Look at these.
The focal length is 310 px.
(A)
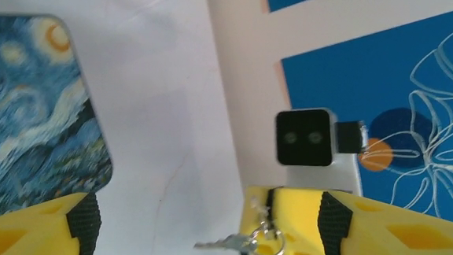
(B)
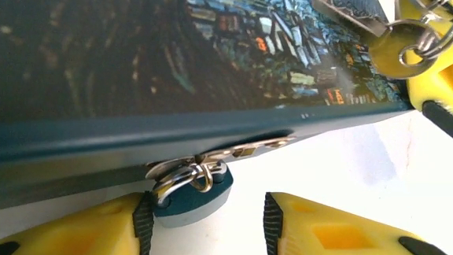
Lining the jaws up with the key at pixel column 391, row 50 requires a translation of forty-nine millimetres to the right and forty-seven millimetres up.
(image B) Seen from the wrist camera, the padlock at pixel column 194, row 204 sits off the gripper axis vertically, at three millimetres up.
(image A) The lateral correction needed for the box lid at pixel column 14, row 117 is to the left.
